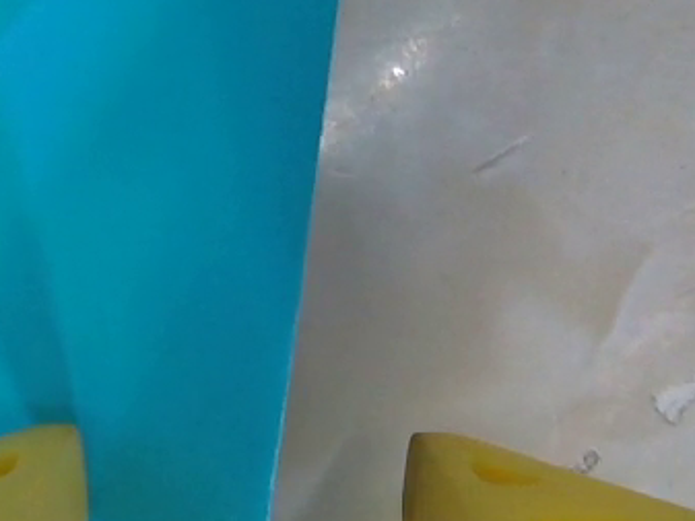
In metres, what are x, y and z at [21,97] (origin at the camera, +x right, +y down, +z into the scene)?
(-0.045, -0.022, 0.106)

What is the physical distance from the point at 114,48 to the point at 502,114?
2.14 inches

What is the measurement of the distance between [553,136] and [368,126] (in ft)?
0.084

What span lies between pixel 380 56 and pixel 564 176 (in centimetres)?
3.0

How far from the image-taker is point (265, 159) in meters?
0.111

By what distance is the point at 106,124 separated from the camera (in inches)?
4.24

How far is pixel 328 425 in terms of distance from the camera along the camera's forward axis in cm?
11.2

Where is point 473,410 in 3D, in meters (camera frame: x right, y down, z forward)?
(0.016, 0.020, 0.114)

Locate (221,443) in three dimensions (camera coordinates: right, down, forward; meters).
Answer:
(-0.017, 0.024, 0.110)

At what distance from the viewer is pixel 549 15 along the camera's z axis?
0.115m

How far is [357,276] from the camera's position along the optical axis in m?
0.112

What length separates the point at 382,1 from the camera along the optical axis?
111 millimetres

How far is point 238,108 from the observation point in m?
0.110

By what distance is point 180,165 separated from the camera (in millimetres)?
109

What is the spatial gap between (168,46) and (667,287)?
0.076 metres

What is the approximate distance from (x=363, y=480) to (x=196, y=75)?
0.059 meters

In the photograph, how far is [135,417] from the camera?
10.9 cm

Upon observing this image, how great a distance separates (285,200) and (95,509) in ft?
0.158
